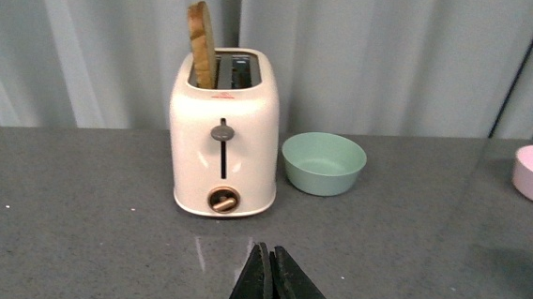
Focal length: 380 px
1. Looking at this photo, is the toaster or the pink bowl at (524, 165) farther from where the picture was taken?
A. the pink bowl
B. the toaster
A. the pink bowl
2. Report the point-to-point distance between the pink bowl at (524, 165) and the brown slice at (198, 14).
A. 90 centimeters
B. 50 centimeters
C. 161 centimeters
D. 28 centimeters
B. 50 centimeters
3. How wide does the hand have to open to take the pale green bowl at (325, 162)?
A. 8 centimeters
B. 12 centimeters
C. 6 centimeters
B. 12 centimeters
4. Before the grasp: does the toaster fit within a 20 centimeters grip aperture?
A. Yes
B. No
A. Yes
